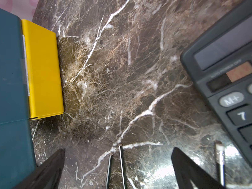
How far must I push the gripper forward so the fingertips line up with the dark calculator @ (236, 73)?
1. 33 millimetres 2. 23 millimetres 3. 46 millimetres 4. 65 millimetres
1. 33 millimetres
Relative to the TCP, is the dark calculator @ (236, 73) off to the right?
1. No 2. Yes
2. Yes
